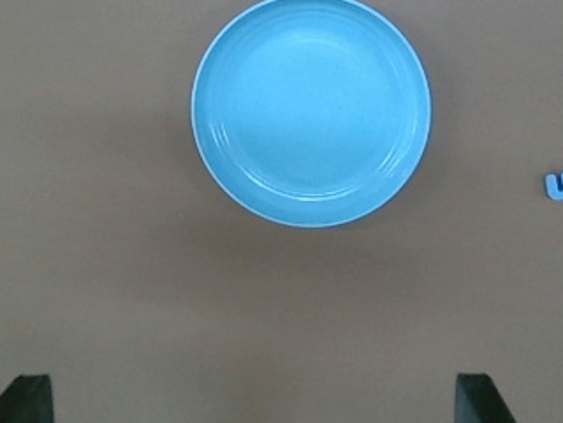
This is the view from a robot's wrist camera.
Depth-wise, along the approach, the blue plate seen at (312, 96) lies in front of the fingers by 424 millimeters.
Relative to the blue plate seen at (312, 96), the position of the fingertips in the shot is lower.
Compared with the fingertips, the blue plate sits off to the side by 21 millimeters to the right.
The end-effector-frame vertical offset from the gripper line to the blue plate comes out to 55 millimeters up.
